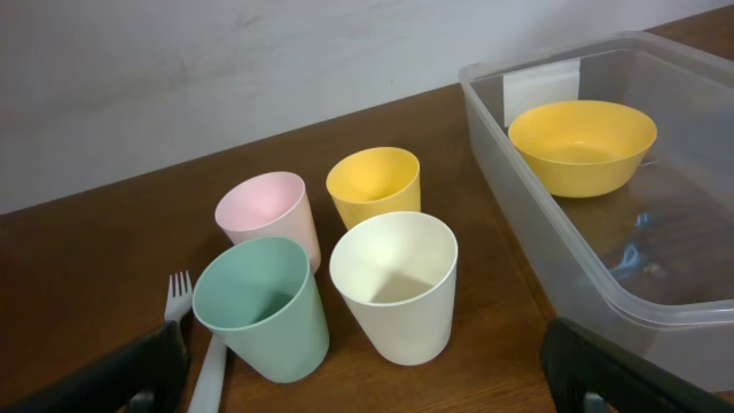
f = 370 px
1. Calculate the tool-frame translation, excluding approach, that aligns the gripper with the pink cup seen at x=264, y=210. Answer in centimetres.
Left: 9.6 centimetres and down: 8.0 centimetres.
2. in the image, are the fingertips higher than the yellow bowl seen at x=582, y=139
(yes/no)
No.
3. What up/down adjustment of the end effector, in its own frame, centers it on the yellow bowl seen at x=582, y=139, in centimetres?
Down: 3.5 centimetres.
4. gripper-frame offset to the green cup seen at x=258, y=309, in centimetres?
Left: 8.6 centimetres, down: 12.7 centimetres and forward: 15.5 centimetres.
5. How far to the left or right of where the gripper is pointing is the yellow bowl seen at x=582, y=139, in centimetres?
Right: 22.5 centimetres.
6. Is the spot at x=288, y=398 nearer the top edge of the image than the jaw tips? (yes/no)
No.
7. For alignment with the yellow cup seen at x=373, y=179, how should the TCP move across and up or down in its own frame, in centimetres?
Right: 0.4 centimetres and down: 5.3 centimetres.
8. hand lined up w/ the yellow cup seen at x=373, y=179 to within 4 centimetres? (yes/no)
No.
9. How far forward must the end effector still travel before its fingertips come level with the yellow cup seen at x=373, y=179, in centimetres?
Roughly 24.3 centimetres.
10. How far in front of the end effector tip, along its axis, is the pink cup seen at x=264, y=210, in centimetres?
Roughly 23.4 centimetres.
